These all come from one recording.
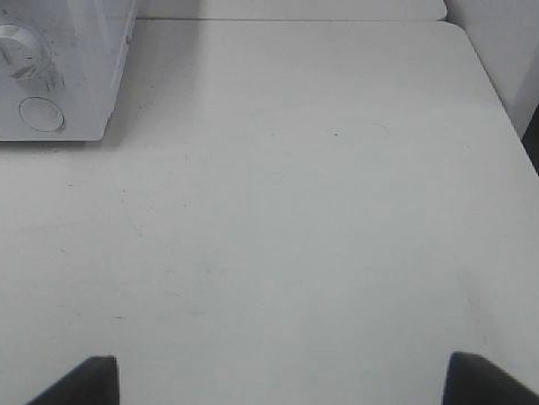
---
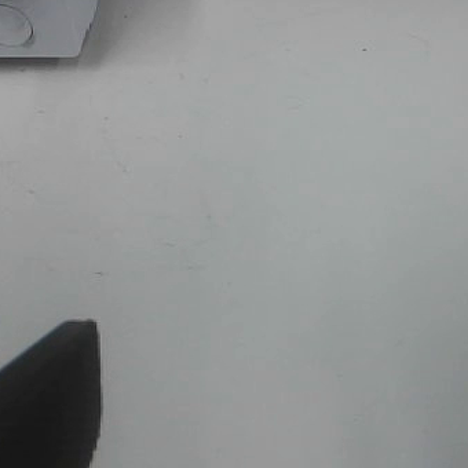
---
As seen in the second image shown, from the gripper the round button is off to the left.
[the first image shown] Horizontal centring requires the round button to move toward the right.
